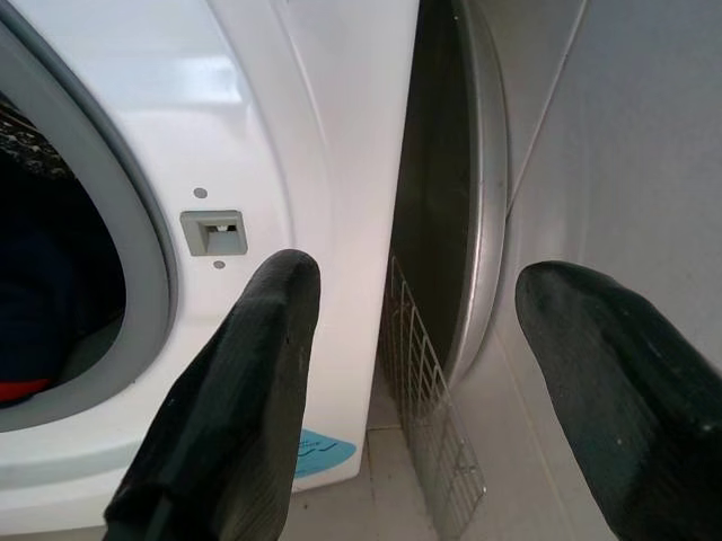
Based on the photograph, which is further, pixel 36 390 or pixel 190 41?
pixel 36 390

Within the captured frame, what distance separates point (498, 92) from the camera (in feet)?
0.957

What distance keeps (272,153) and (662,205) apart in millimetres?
179

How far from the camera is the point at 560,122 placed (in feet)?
0.904

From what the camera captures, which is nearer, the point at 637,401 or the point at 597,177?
the point at 637,401

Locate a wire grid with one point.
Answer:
[423,395]

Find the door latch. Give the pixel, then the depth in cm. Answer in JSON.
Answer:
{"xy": [217, 233], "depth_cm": 22.2}

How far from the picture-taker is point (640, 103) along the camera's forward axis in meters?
0.215

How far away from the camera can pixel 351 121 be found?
0.595 feet

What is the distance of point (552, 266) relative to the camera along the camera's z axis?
0.294 feet

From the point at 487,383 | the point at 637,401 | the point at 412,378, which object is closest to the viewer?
the point at 637,401

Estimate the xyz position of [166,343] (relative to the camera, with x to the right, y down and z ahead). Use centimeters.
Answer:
(-11.7, 4.9, 27.8)

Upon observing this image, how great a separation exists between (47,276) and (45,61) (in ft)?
0.639

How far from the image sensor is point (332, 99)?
17.4 centimetres

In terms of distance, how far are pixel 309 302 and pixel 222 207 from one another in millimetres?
132

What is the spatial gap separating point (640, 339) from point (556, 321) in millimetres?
21

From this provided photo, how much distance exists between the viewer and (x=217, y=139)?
0.185 m

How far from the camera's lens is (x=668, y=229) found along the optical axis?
0.206 m

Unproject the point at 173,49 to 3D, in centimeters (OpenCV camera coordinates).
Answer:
(-6.5, -7.6, 16.0)
